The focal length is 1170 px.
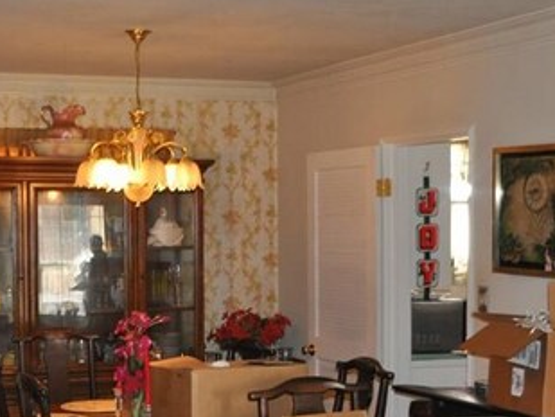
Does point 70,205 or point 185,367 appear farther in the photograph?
point 70,205

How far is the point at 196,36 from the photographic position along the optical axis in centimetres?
518

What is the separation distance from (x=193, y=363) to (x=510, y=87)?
6.62 feet

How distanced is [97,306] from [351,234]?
57.6 inches

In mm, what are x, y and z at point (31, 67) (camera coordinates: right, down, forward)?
(-1294, -744, 6091)

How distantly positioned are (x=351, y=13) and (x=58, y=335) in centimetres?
189

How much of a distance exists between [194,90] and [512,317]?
115 inches

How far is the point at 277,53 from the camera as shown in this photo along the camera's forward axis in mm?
5735

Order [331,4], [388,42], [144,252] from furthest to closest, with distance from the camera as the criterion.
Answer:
[144,252]
[388,42]
[331,4]

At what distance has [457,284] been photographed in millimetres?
6791

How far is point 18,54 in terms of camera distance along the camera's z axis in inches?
221

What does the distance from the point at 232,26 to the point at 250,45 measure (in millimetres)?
577

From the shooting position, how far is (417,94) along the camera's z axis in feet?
18.5

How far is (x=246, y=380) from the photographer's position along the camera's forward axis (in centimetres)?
366

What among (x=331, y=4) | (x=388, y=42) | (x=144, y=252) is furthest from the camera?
(x=144, y=252)

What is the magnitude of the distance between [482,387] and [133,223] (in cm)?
235

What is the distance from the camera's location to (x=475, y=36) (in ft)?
17.0

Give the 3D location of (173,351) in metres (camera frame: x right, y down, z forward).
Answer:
(-0.59, 0.82, 6.62)

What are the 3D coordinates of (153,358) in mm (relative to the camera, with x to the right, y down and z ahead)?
(-473, 573, 4423)

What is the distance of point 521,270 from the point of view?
486 centimetres

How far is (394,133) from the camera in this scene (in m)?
5.80

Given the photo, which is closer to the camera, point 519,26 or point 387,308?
point 519,26
